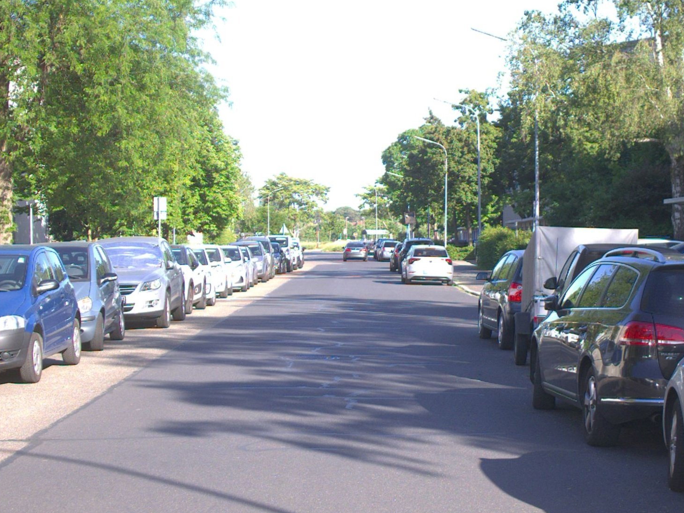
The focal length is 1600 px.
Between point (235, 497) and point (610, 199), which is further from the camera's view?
point (610, 199)

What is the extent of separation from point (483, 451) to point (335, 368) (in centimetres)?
707

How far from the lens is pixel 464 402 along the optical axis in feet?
50.1

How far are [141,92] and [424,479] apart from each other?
44561 millimetres

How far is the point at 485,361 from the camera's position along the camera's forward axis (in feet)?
66.4

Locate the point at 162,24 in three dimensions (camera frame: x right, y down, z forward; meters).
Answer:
(-5.93, -7.64, 52.80)

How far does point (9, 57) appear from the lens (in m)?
52.2

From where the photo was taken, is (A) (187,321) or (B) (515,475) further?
(A) (187,321)

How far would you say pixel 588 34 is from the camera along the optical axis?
59.5 meters

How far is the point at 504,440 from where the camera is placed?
1233cm

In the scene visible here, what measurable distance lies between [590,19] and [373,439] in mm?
50589

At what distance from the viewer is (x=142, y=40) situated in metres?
51.3

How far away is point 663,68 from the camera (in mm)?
53477

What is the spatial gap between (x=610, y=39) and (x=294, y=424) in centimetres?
5035

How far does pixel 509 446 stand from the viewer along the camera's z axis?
472 inches

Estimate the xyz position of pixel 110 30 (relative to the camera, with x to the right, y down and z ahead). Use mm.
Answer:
(-7567, -7346, 52155)

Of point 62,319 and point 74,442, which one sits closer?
point 74,442

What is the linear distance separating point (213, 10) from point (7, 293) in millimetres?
39948

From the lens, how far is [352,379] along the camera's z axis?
17.5m

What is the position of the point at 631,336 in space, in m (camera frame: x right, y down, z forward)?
(2.07, 0.57, 11.44)

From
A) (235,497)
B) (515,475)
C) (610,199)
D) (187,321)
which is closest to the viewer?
(235,497)

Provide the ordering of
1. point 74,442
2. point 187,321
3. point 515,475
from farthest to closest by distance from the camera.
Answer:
point 187,321 > point 74,442 > point 515,475

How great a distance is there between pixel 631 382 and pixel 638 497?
1.70 meters
